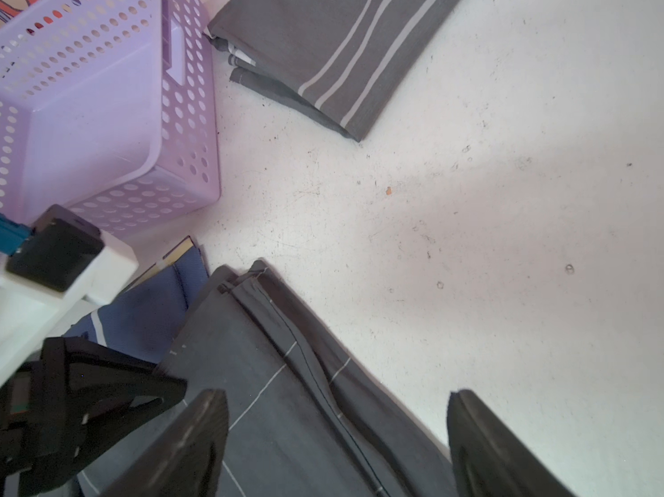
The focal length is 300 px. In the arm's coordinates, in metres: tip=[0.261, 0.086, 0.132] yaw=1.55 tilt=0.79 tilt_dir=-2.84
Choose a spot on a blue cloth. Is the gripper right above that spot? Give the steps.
Blue cloth: pixel (143, 318)
Where the gripper would land: (400, 365)
Error right in the picture ≈ -0.237 m
Error up in the picture ≈ 0.030 m
Picture right, in the arm's axes = (cos(yaw), sin(yaw)) = (cos(1.55), sin(1.55)) = (0.021, 1.000)
Picture up, in the arm's axes = (-sin(yaw), cos(yaw)) = (-1.000, 0.021)
Move = error right * picture right + error up * picture up = -0.237 * (0.021, 1.000) + 0.030 * (-1.000, 0.021) = (-0.035, -0.236) m
Target = tip + move = (0.261, 0.086) + (-0.035, -0.236) = (0.226, -0.150) m
Length of the move = sqrt((-0.035)^2 + (-0.236)^2) = 0.239 m
Lined up (within 0.02 m)? 0.239 >= 0.02, so no
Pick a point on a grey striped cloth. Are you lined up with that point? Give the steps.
Grey striped cloth: pixel (334, 31)
Where the gripper would land: (400, 365)
Error right in the picture ≈ -0.046 m
Error up in the picture ≈ 0.266 m
Picture right, in the arm's axes = (cos(yaw), sin(yaw)) = (cos(1.55), sin(1.55)) = (0.021, 1.000)
Picture up, in the arm's axes = (-sin(yaw), cos(yaw)) = (-1.000, 0.021)
Move = error right * picture right + error up * picture up = -0.046 * (0.021, 1.000) + 0.266 * (-1.000, 0.021) = (-0.267, -0.040) m
Target = tip + move = (0.261, 0.086) + (-0.267, -0.040) = (-0.006, 0.046) m
Length of the move = sqrt((-0.267)^2 + (-0.040)^2) = 0.270 m
Lined up (within 0.02 m)? 0.270 >= 0.02, so no
